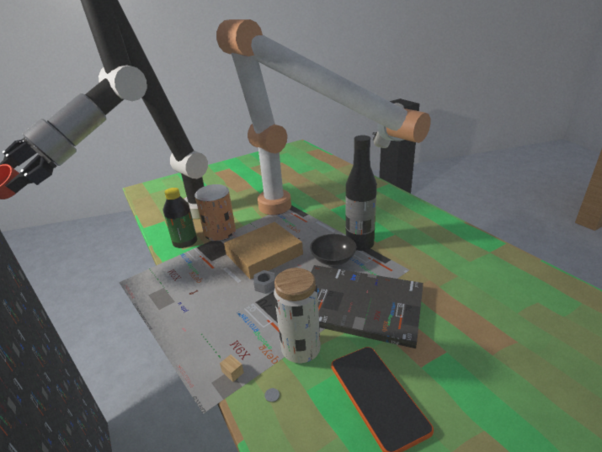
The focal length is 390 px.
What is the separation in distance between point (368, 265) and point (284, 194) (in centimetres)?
30.5

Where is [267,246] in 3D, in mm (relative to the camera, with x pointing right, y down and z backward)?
(-68, 41, -777)

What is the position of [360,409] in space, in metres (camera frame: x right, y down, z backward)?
(0.076, 0.235, -0.499)

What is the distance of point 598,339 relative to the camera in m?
0.58

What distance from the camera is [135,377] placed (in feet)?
5.51

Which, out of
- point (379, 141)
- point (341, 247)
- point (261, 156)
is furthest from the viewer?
point (379, 141)

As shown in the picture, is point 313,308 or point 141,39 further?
point 141,39

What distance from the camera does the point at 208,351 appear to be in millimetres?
600

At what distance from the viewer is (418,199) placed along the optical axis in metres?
0.97

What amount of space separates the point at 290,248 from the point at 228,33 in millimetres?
426

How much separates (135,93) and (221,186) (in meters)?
0.25

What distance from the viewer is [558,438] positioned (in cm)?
46.5

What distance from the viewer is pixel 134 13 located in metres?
2.35

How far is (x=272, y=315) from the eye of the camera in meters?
0.66

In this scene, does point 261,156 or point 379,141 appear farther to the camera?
point 379,141

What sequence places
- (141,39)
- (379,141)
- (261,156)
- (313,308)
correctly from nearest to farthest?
(313,308) < (261,156) < (379,141) < (141,39)

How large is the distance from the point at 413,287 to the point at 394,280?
0.115ft

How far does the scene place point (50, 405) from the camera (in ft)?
3.06

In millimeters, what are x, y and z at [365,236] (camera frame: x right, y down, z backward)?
(130, 20, -781)

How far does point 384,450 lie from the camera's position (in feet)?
1.50

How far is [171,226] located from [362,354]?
1.579ft

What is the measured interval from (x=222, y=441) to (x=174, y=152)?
1114 mm
